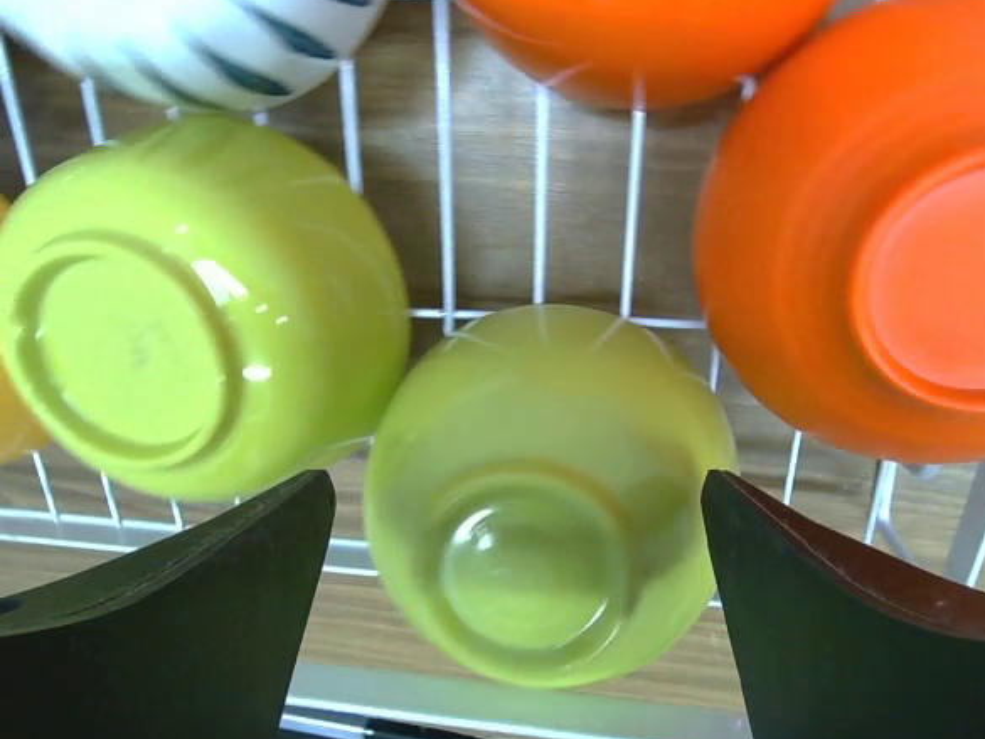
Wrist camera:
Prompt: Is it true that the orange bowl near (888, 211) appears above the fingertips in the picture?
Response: Yes

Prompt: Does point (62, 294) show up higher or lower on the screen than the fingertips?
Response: Higher

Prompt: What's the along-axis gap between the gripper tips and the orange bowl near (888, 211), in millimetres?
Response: 18 millimetres

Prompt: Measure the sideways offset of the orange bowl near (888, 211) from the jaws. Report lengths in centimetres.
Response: Right by 6.7 centimetres

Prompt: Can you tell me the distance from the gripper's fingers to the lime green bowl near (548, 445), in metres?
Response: 0.013 metres

